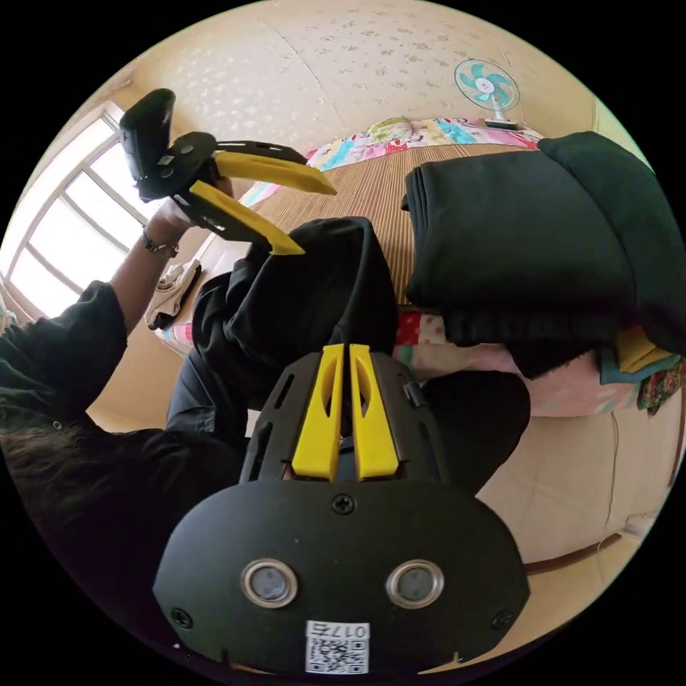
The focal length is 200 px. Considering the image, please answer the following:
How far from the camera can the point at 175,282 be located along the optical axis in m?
0.59

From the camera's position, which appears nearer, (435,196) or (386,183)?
(435,196)

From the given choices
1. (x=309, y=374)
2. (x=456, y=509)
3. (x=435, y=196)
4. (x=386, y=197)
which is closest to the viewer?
(x=456, y=509)

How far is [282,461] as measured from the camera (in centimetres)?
6.0

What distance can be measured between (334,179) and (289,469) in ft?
2.53

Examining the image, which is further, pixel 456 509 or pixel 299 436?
pixel 299 436

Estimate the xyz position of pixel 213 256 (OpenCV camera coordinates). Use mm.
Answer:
(-573, -415, 711)

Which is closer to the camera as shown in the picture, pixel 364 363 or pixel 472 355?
pixel 364 363

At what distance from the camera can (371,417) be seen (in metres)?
0.07

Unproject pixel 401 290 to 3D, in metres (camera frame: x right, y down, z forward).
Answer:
(0.076, -0.079, 0.247)

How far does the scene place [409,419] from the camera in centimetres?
7.3

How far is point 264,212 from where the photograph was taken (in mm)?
649

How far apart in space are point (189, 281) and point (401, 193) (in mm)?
804

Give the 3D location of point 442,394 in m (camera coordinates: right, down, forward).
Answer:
(0.118, 0.052, 0.214)

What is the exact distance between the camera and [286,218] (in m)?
0.52

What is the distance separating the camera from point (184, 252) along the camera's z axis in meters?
1.10

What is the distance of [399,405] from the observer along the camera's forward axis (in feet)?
0.26

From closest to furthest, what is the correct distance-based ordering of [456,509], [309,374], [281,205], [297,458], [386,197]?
[456,509] < [297,458] < [309,374] < [386,197] < [281,205]

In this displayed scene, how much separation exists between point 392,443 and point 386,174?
62.7 cm

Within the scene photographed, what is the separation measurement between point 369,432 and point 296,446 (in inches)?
1.06

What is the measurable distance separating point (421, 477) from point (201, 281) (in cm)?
86.9

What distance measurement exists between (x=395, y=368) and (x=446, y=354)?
5.62 inches

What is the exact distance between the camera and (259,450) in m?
0.06
